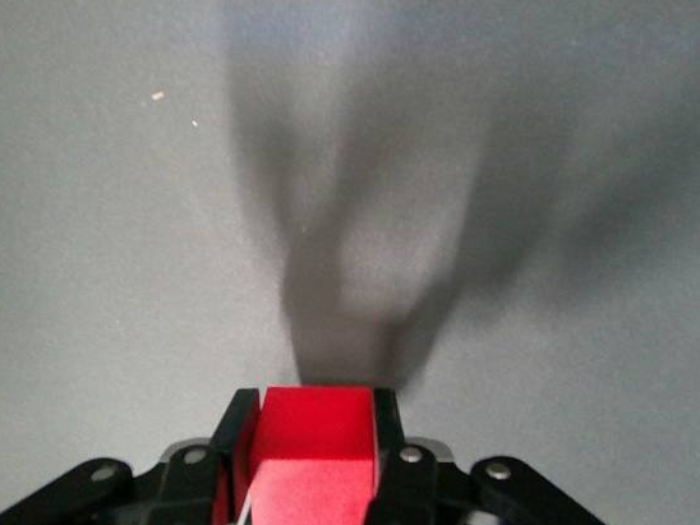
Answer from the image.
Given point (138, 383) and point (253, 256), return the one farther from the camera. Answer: Point (138, 383).
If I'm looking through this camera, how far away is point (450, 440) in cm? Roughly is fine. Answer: Roughly 18 cm.
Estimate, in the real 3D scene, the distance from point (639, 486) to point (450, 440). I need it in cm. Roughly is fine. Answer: Roughly 7 cm.
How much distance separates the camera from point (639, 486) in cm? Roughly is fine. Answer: Roughly 18 cm.
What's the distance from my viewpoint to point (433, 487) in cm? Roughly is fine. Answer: Roughly 10 cm.
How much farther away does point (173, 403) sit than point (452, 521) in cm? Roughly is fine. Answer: Roughly 9 cm.
